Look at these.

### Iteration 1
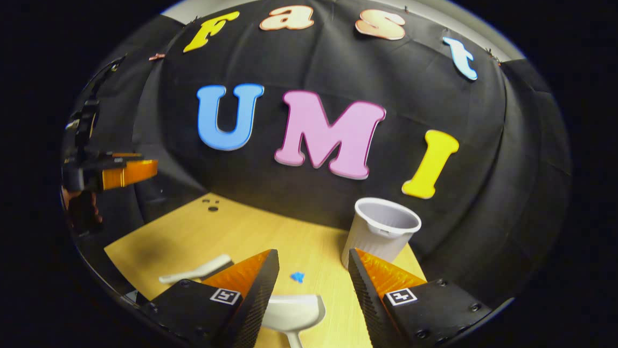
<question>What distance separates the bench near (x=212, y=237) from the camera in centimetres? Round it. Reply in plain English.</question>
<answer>Roughly 54 cm.</answer>
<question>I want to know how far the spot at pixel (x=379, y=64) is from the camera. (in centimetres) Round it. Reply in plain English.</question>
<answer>Around 41 cm.</answer>
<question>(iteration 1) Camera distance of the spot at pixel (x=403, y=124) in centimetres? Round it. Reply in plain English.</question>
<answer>Maybe 48 cm.</answer>

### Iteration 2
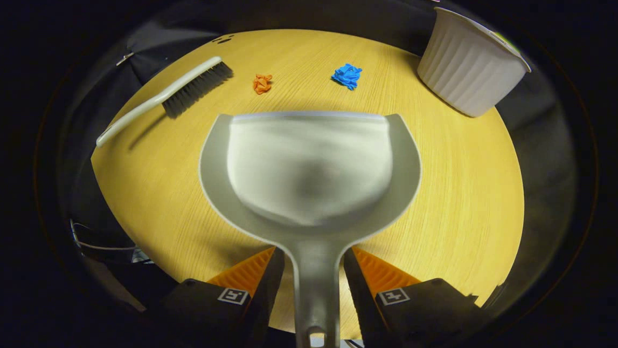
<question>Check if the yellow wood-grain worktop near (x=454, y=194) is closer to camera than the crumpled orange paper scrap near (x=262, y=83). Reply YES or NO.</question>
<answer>YES</answer>
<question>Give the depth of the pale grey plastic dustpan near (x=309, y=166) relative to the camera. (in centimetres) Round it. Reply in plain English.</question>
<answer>I'd estimate 17 cm.</answer>
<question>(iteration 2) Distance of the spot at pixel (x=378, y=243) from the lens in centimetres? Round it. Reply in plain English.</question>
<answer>Roughly 15 cm.</answer>
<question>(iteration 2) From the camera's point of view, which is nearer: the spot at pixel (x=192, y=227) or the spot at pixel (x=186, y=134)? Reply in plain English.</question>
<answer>The spot at pixel (x=192, y=227) is in front.</answer>
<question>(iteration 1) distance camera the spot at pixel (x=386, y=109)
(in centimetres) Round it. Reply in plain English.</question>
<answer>Depth: 47 cm.</answer>
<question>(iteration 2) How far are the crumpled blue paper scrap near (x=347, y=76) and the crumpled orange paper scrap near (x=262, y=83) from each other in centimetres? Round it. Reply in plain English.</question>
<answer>Just about 13 cm.</answer>
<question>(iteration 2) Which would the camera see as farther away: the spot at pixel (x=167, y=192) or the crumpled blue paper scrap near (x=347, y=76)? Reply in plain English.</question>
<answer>I think the crumpled blue paper scrap near (x=347, y=76).</answer>
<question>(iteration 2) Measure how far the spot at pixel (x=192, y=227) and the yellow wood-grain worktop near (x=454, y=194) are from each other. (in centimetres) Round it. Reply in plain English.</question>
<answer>Looks like 32 cm.</answer>
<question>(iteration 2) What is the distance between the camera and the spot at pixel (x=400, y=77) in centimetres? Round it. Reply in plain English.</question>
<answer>The camera is 25 cm from the spot at pixel (x=400, y=77).</answer>
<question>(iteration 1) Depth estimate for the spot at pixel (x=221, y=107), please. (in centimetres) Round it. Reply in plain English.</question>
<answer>55 cm.</answer>
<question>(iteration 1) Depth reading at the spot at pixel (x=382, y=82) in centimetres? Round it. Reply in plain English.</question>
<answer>Close to 44 cm.</answer>
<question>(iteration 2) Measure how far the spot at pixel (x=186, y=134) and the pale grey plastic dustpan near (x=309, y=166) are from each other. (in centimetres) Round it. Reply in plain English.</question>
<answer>Close to 19 cm.</answer>
